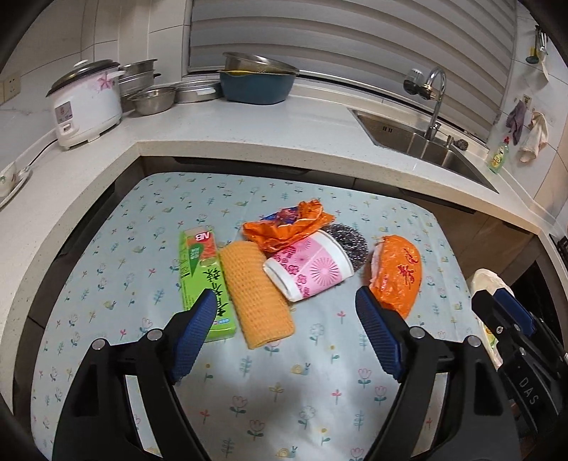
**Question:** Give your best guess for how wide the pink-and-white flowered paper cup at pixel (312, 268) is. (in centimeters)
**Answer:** I'd estimate 9.3 cm.

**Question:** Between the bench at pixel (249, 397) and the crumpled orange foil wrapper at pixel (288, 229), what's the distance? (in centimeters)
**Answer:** It comes to 20.3 cm.

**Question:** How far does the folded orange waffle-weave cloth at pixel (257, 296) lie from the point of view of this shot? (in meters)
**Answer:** Close to 0.231 m.

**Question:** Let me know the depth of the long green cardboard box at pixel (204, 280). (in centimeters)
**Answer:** 23.8 cm from the camera.

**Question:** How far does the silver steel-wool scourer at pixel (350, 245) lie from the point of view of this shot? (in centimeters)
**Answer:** About 27.4 cm.

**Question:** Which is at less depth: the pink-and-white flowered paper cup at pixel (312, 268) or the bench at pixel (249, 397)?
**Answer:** I'd say the bench.

